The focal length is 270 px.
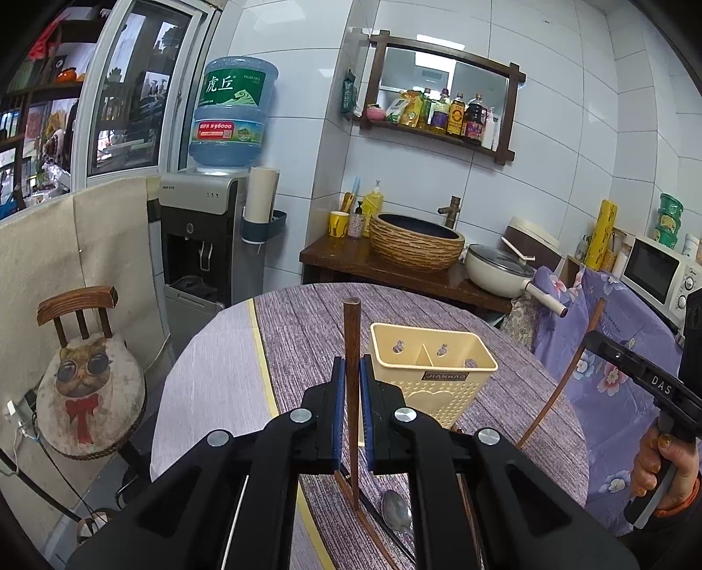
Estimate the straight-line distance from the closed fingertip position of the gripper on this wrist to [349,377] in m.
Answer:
0.01

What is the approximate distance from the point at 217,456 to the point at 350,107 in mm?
1091

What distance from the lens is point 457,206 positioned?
3.616 ft

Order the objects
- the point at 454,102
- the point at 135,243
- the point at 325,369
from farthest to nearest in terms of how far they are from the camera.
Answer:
the point at 454,102 > the point at 135,243 > the point at 325,369

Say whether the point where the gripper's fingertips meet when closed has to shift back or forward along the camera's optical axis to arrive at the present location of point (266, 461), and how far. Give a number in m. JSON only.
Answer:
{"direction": "back", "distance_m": 0.074}

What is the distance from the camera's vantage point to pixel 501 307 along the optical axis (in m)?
0.86

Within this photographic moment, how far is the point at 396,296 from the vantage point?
0.73 m

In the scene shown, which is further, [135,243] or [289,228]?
[289,228]

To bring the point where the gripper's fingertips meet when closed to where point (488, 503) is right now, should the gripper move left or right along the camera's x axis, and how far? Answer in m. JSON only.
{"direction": "right", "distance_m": 0.033}

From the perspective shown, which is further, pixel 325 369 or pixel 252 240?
pixel 252 240

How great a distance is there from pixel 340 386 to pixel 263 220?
2.491 feet

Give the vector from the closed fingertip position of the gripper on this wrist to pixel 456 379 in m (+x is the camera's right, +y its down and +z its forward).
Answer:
(0.111, 0.054, 0.128)

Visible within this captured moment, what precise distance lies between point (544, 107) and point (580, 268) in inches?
33.13

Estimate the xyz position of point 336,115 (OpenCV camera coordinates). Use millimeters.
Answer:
(-59, -682, 857)

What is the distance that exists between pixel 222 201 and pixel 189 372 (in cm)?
50.9

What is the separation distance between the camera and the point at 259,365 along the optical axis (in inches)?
15.97

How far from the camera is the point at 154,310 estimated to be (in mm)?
833

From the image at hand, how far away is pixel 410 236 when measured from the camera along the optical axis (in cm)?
86.6

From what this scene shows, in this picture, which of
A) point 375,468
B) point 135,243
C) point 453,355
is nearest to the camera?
point 375,468

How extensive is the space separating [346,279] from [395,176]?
0.59 metres

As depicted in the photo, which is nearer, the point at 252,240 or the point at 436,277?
the point at 252,240

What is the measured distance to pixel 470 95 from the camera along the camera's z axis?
0.93 meters

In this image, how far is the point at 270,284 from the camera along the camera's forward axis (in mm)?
1087

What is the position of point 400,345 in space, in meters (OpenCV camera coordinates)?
(0.058, 0.060, 0.314)

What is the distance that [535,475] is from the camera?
0.04 metres

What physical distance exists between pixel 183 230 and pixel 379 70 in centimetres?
110.9

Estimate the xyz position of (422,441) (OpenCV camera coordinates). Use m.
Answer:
(0.020, 0.041, 0.065)
